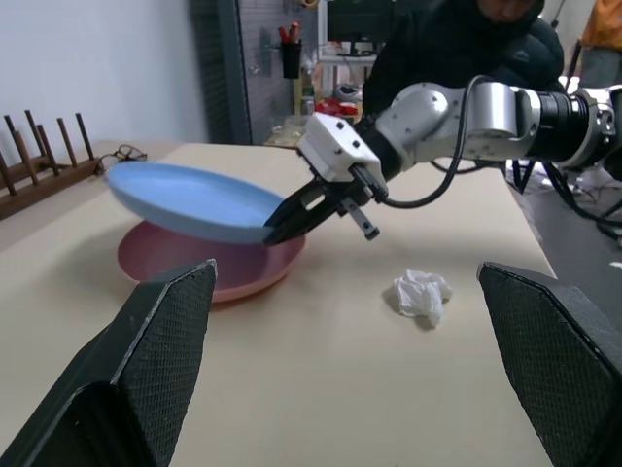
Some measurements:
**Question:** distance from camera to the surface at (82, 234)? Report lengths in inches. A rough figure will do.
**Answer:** 18

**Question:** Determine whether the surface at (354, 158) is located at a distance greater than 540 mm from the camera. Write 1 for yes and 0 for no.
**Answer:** 0

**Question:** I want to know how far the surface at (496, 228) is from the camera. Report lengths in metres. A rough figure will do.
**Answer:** 0.47

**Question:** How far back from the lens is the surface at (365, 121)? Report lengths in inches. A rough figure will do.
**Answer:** 14

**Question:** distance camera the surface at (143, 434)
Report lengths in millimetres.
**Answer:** 63

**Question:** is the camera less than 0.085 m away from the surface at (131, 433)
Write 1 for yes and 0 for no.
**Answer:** 1

